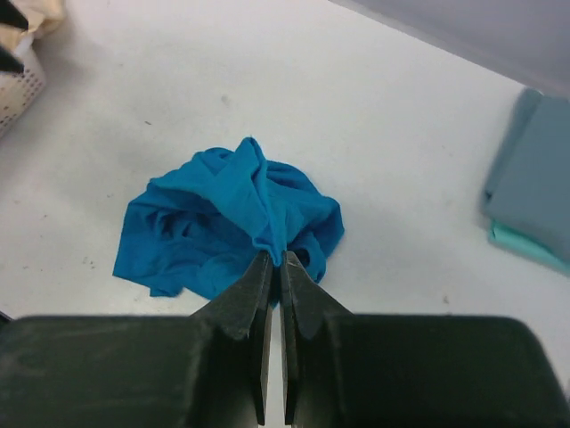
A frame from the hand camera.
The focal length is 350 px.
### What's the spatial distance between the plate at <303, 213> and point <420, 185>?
I can't answer that: there isn't a plate in the photo.

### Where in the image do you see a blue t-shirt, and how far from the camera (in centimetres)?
<215, 224>, 49.7 cm

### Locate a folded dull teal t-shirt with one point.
<534, 178>

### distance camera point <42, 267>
50.8 cm.

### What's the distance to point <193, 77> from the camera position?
57.6 cm.

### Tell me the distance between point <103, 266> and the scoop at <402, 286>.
There isn't a scoop in this view.

